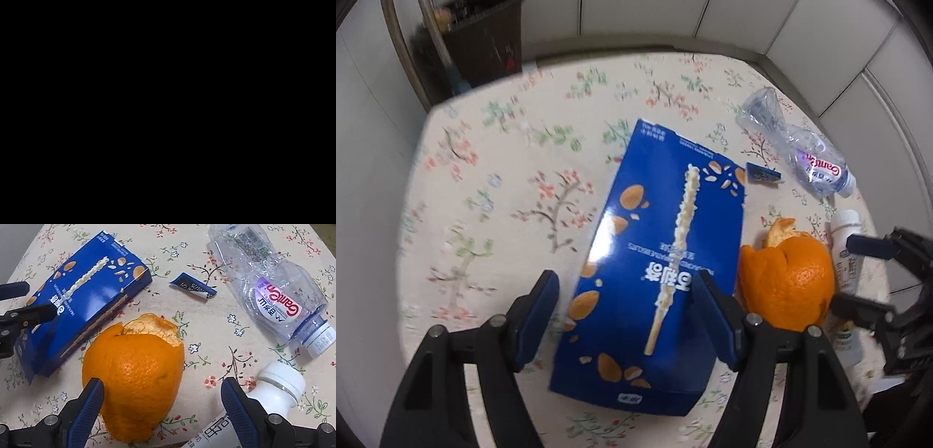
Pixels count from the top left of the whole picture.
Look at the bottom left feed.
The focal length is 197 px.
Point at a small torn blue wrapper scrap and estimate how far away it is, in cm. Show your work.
Pixel: (191, 290)
Endpoints: (176, 277), (214, 296)
Size in the image = sqrt((214 - 176)**2 + (296 - 277)**2) = 42 px
True size ~ 4.3 cm
Depth = focal length * true size / size in the image = 197 * 4.3 / 42 = 20.2 cm
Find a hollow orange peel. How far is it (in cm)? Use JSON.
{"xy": [136, 378], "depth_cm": 12.4}
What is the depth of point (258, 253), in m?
0.183
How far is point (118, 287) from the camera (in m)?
0.174
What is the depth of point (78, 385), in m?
0.175
